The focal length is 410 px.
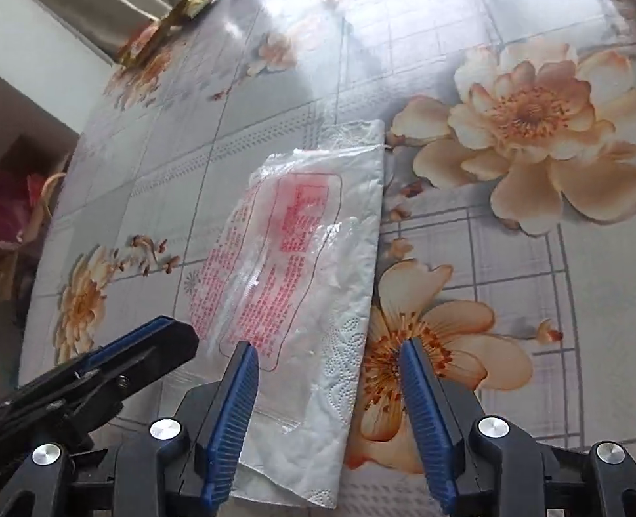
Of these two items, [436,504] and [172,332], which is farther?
[172,332]

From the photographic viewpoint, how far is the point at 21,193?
0.959 metres

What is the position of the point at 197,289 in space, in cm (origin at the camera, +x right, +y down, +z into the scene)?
(-6.3, 1.6, 20.4)

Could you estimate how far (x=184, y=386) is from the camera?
0.182 metres

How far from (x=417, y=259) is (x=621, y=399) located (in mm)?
88

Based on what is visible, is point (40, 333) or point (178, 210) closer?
point (178, 210)

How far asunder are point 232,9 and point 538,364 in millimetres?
429

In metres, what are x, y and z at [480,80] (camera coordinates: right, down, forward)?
(0.074, -0.082, 0.162)

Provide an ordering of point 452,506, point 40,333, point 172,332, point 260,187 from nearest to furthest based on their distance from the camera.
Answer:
point 452,506
point 172,332
point 260,187
point 40,333

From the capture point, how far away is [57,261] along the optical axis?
34.1 cm

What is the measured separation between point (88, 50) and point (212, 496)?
135.1 cm

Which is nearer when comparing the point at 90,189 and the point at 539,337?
the point at 539,337

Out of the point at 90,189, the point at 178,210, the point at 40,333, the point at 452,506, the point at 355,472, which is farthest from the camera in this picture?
the point at 90,189

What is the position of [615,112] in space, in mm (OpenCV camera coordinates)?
(116, -57, 118)

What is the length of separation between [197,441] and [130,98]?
456 millimetres

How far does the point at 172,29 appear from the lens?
461 millimetres

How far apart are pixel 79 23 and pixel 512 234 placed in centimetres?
138.3

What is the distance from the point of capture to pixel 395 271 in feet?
0.487

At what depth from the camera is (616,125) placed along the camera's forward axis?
117 mm

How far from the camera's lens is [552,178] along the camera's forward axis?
0.127 meters

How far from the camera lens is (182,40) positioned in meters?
0.407

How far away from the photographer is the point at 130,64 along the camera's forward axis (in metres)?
0.488

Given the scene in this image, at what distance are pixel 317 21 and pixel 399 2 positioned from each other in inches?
2.65
